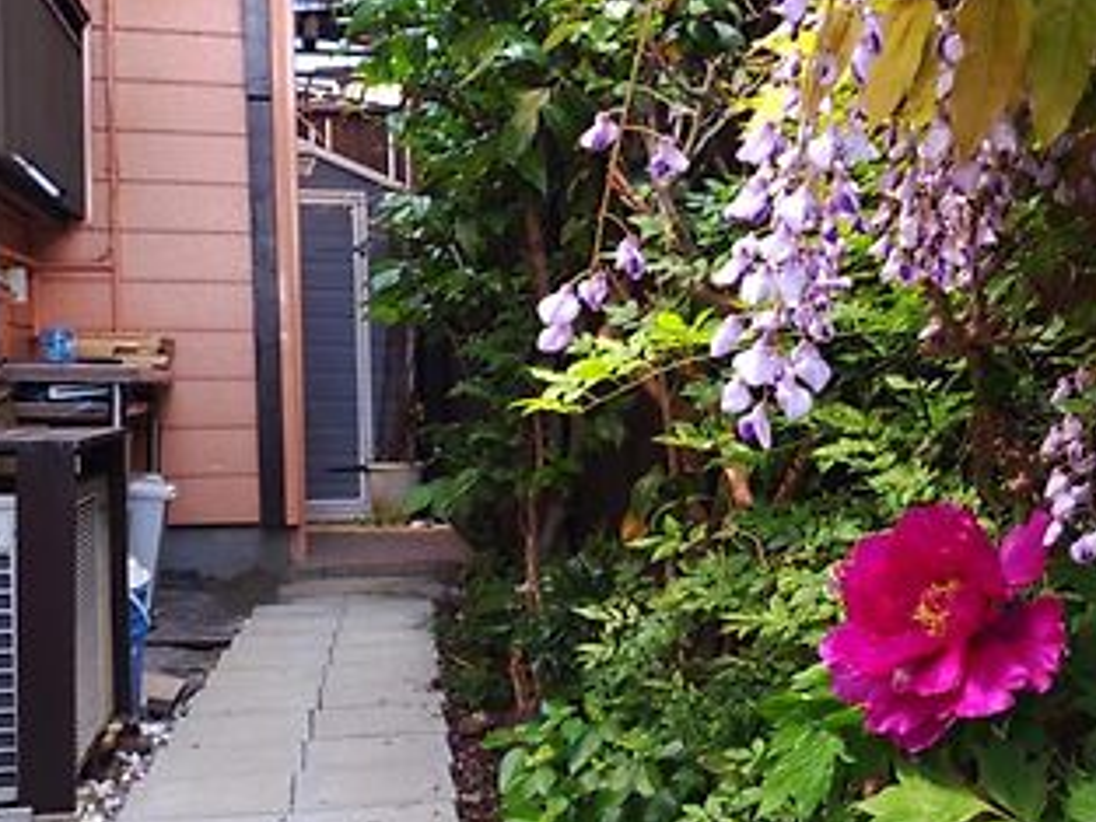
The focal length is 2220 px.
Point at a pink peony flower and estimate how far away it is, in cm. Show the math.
Location: (943, 624)
Opposite edges: (849, 701), (1048, 522)
Span in the image = √((1048 - 849)² + (701 - 522)²) = 268 px
Physical span ≈ 16.9 cm
Distance from the camera = focal length · physical span / span in the image = 2220 · 16.9 / 268 = 140.0 cm
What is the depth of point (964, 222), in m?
1.58
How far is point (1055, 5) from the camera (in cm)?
125.6
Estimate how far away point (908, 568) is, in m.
1.42
